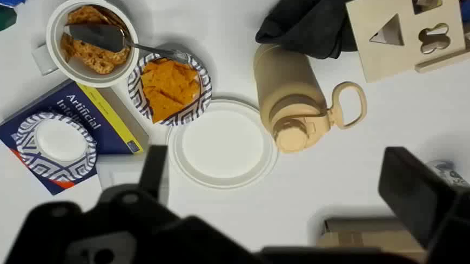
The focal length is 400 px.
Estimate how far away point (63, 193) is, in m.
0.888
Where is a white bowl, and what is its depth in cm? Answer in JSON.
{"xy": [78, 72], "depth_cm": 68.6}
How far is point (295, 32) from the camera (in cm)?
60.1
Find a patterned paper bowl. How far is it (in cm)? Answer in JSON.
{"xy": [191, 112], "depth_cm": 73.8}
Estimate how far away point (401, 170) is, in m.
0.144
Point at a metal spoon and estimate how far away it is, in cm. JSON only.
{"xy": [102, 35], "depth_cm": 66.2}
